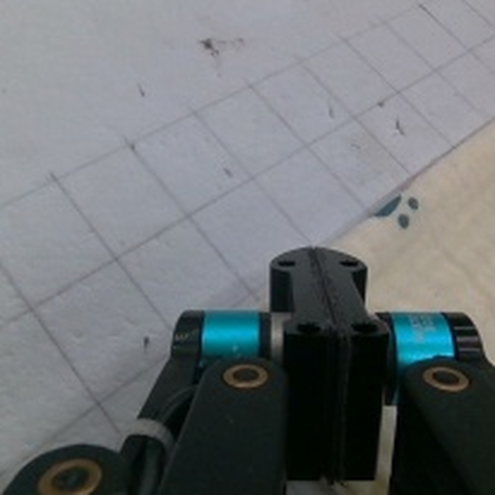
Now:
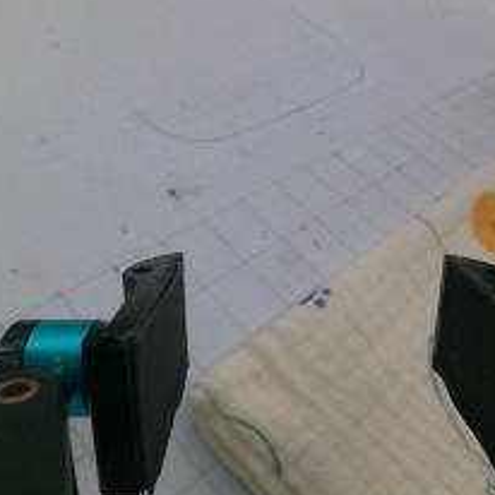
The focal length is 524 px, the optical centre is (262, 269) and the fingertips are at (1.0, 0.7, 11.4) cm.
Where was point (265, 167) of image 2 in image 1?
[331, 17]
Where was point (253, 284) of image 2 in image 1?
[317, 177]
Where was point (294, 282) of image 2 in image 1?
[370, 176]
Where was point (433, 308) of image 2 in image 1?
out of view
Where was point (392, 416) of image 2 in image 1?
out of view
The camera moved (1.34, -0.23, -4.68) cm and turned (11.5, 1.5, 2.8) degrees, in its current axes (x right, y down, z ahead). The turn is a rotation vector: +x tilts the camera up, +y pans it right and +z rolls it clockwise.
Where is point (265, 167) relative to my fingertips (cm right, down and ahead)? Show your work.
Match in image 1: (331, 17)
Lens distortion: small
Corrected for the turn = (331, 17) rotated by (-11.5, -1.5, -2.8) degrees = (304, 135)
Shift in x = 304 − 265 = 39 px
Pixels from centre = 304 − 262 = 42 px
Depth = (focal length × move right − pixels from centre × move ahead) / shift = (524 × 1.34 − 42 × (-4.68)) / 39 = (702.16 − (-196.56)) / 39 = 898.72 / 39 = 23.0 cm
Right of the camera = (x − centre x) × depth / focal length = (265 − 262) × 23.0 / 524 = 0.1 cm
Down from the camera = (y − centre y) × depth / focal length = (167 − 269) × 23.0 / 524 = -4.5 cm
From the fingertips = (right, down, depth) − fingertips = (0.1, -4.5, 23.0) − (1.0, 0.7, 11.4) = (-0.9, -5.2, 11.6) cm
Would the fingertips close on that exact spot? no
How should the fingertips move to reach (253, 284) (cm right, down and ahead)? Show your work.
Match in image 1: (317, 177)
Lens distortion: small
Corrected for the turn = (317, 177) rotated by (-11.5, -1.5, -2.8) degrees = (300, 281)
Shift in x = 300 − 253 = 47 px
Pixels from centre = 300 − 262 = 38 px
Depth = (focal length × move right − pixels from centre × move ahead) / shift = (524 × 1.34 − 38 × (-4.68)) / 47 = (702.16 − (-177.84)) / 47 = 880 / 47 = 18.7 cm
Right of the camera = (x − centre x) × depth / focal length = (253 − 262) × 18.7 / 524 = -0.3 cm
Down from the camera = (y − centre y) × depth / focal length = (284 − 269) × 18.7 / 524 = 0.5 cm
From the fingertips = (right, down, depth) − fingertips = (-0.3, 0.5, 18.7) − (1.0, 0.7, 11.4) = (-1.3, -0.2, 7.3) cm
Would the fingertips close on that exact spot? no
